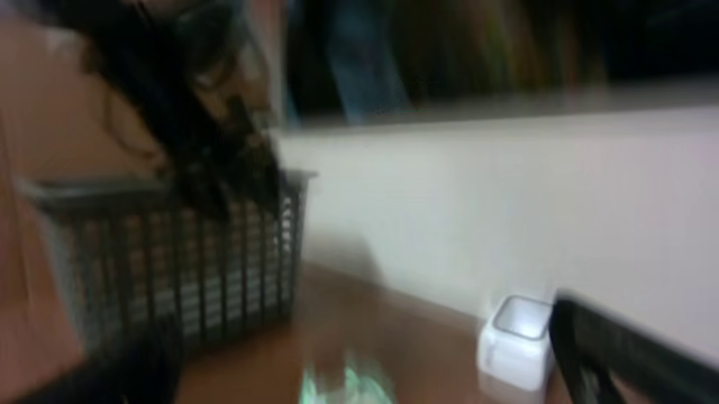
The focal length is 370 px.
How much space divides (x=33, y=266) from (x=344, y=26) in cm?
84.6

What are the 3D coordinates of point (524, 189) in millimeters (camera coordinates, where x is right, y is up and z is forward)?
(283, 19, 613)

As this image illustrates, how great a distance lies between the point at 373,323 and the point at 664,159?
0.481 m

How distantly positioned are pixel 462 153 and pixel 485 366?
0.370m

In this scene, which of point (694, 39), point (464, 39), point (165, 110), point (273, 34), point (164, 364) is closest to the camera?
point (164, 364)

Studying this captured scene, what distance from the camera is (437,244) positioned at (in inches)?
29.68

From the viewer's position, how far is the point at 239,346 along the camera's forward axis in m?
0.565

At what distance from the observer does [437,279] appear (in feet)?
2.513

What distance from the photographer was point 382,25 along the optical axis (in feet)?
2.479

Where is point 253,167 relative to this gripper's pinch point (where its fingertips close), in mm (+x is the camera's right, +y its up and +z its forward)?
(-97, 66, 248)

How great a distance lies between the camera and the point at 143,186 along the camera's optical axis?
0.454 meters

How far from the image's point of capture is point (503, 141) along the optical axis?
624 millimetres

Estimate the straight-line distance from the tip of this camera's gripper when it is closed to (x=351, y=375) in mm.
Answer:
437

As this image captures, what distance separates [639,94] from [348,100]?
0.555 metres

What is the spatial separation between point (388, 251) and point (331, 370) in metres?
0.392

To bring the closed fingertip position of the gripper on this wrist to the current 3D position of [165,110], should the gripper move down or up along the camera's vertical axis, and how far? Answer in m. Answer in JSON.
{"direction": "up", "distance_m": 0.116}

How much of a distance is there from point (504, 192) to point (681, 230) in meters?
0.239

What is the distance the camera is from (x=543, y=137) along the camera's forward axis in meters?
0.579

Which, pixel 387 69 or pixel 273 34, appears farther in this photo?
pixel 273 34

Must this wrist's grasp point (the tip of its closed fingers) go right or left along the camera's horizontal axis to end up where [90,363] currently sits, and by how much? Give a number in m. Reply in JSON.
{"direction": "left", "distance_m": 0.049}

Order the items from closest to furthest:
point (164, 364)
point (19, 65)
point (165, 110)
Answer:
point (164, 364), point (165, 110), point (19, 65)

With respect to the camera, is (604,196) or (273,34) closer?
(604,196)

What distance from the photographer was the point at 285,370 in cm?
50.0

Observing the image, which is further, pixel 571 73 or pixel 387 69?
pixel 387 69

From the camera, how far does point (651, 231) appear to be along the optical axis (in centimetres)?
50.3

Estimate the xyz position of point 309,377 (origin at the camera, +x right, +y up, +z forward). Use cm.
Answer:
(-6.2, -23.6, 48.4)

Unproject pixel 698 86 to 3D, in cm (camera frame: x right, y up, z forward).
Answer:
(42.6, 14.2, 45.1)
